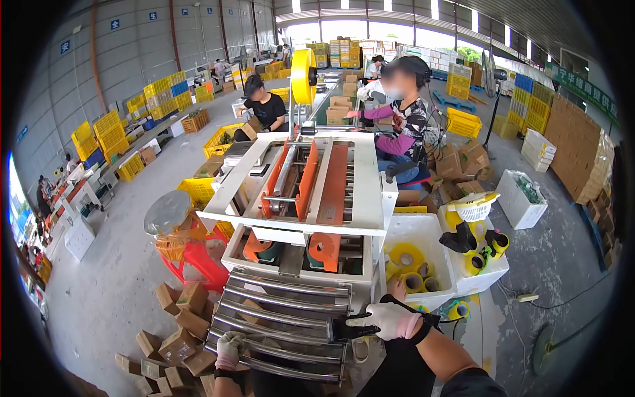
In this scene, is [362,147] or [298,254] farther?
[362,147]

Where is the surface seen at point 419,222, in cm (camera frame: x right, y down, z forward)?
(57.9, 17.4, 107.6)

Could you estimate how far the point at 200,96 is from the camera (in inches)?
272.22

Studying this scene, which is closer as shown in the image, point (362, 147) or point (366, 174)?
point (366, 174)

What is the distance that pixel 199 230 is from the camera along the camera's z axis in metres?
0.903

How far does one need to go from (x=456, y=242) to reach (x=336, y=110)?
145.8cm

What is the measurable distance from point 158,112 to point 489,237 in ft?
23.656

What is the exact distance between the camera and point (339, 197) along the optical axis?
0.771m

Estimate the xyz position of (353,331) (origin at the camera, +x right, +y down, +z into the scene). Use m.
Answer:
(0.075, 0.313, 0.375)

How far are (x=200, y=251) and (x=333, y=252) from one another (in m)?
0.770

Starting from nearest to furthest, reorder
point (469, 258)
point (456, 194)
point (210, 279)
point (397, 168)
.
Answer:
point (397, 168), point (469, 258), point (210, 279), point (456, 194)

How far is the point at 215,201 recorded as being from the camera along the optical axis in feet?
1.899

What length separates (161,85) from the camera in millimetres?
4033

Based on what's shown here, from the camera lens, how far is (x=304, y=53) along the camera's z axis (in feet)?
1.812

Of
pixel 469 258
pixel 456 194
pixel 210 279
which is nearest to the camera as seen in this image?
pixel 469 258

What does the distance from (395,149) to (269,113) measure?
144.3 cm

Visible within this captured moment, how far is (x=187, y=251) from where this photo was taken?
0.812 metres

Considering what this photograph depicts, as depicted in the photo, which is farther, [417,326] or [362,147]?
[362,147]

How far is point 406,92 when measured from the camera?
110.2cm

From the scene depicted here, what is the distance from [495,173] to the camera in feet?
6.178

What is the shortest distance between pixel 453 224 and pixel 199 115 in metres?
4.858

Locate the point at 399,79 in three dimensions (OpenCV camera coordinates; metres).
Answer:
(0.503, -0.714, 1.067)

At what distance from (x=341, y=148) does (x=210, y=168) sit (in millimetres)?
1131
